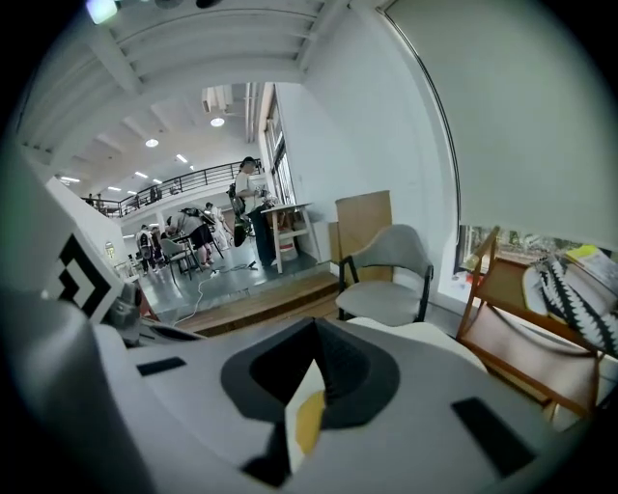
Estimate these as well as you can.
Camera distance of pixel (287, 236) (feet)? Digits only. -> 5.1
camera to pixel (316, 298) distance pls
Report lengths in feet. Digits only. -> 4.3
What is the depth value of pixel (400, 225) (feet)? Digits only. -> 2.7
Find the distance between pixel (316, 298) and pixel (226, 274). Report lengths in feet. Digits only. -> 4.6
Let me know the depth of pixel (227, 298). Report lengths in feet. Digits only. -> 4.4
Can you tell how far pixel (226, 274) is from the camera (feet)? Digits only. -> 6.3
